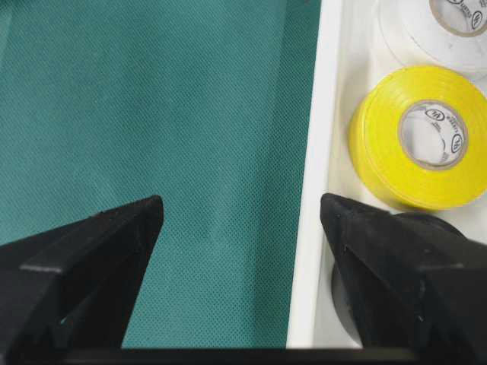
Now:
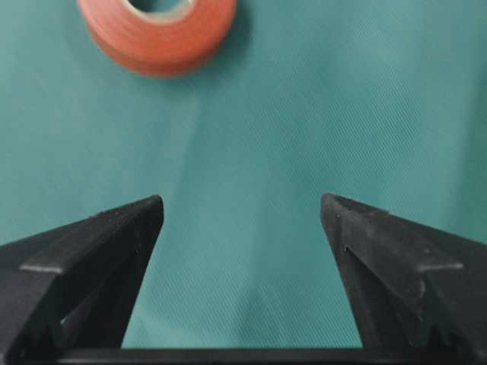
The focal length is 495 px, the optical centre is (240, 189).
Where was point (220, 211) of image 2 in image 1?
[43, 114]
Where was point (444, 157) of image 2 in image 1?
[262, 35]
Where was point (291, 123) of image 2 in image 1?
[106, 23]
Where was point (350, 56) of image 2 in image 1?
out of view
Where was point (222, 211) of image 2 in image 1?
[45, 114]
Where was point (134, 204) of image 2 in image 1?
on the gripper
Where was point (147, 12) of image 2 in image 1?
out of view
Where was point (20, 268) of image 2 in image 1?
on the gripper
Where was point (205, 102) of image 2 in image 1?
[16, 14]
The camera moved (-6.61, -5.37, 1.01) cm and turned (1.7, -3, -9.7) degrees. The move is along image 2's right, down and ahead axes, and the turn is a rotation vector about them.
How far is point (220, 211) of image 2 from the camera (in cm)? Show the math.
Same point in image 1: (43, 114)
Lens distortion: small
Corrected for the turn = (43, 114) rotated by (-1.7, 3, 9.7) degrees = (87, 101)
Disparity in x = 87 - 220 = -133 px
Pixels from centre = 87 - 240 = -153 px
Depth = (focal length * move right - pixels from centre * move ahead) / disparity = (495 * (-6.61) - (-153) * 1.01) / (-133) = (-3271.95 - (-154.53)) / (-133) = -3117.42 / (-133) = 23.4 cm
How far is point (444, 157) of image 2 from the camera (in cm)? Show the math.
Same point in image 1: (262, 35)
Lens distortion: small
Corrected for the turn = (262, 35) rotated by (-1.7, 3, 9.7) degrees = (312, 58)
Disparity in x = 312 - 444 = -132 px
Pixels from centre = 312 - 240 = 72 px
Depth = (focal length * move right - pixels from centre * move ahead) / disparity = (495 * (-6.61) - 72 * 1.01) / (-132) = (-3271.95 - 72.72) / (-132) = -3344.67 / (-132) = 25.3 cm
